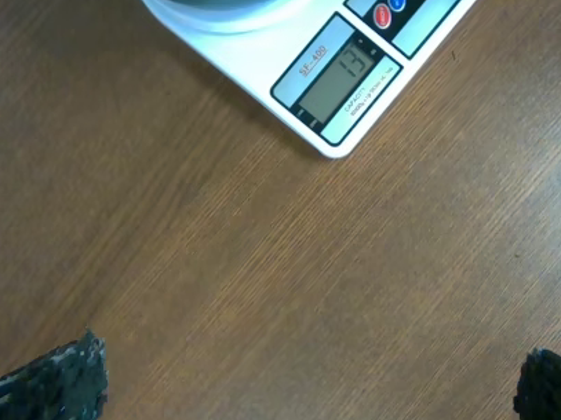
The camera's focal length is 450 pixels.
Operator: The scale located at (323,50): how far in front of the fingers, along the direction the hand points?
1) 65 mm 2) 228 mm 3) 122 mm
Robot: 2
